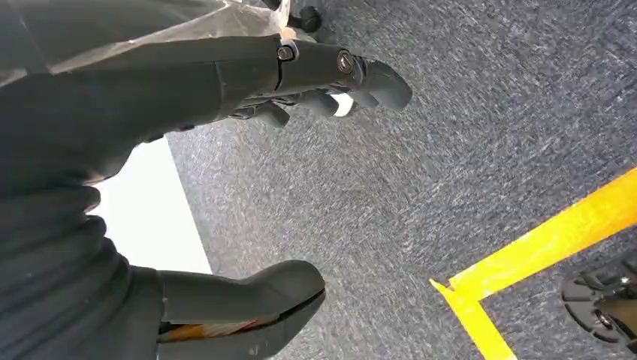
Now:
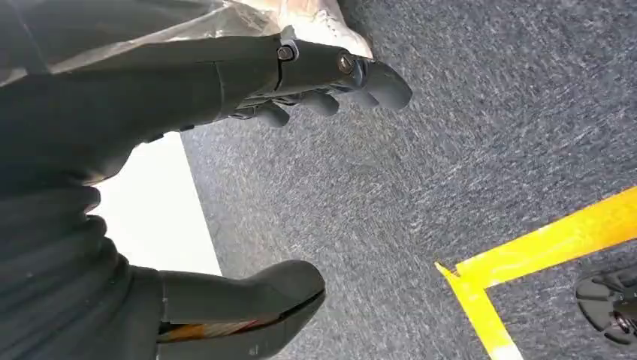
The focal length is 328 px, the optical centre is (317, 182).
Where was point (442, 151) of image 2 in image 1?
[425, 171]
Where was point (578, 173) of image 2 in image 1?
[548, 181]
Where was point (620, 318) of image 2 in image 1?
[602, 315]
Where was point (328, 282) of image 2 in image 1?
[330, 306]
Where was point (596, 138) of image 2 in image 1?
[559, 147]
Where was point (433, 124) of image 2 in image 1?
[414, 146]
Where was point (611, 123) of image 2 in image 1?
[569, 133]
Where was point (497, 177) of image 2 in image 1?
[477, 191]
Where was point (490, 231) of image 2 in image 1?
[477, 243]
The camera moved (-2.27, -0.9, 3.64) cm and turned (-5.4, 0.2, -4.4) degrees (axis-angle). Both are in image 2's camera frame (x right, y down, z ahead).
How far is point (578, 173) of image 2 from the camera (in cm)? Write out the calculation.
Same point in image 1: (548, 181)
Lens distortion: small
With the camera's turn undone = (548, 181) rotated by (5.4, -0.2, 4.4) degrees = (547, 168)
Disparity in x = 547 - 578 = -31 px
Pixels from centre = 547 - 317 = 230 px
Depth = (focal length * move right - pixels from centre * move ahead) / disparity = (328 * (-2.27) - 230 * 3.64) / (-31) = (-744.56 - 837.2) / (-31) = -1581.76 / (-31) = 51.0 cm
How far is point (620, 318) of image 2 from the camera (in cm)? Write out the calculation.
Same point in image 1: (602, 315)
Lens distortion: small
With the camera's turn undone = (602, 315) rotated by (5.4, -0.2, 4.4) degrees = (581, 300)
Disparity in x = 581 - 620 = -39 px
Pixels from centre = 581 - 317 = 264 px
Depth = (focal length * move right - pixels from centre * move ahead) / disparity = (328 * (-2.27) - 264 * 3.64) / (-39) = (-744.56 - 960.96) / (-39) = -1705.52 / (-39) = 43.7 cm
